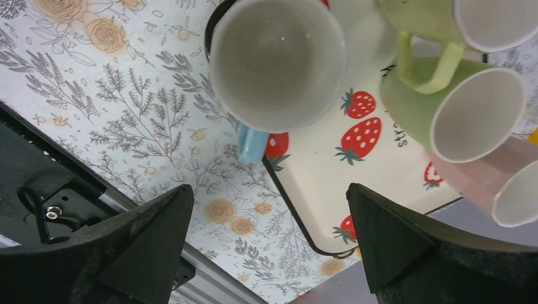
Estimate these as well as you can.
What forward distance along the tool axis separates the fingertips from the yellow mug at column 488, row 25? 10.0 cm
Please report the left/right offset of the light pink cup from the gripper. right: 20.5 cm
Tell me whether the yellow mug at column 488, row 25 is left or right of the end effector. right
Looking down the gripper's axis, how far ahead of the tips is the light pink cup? 6.1 cm
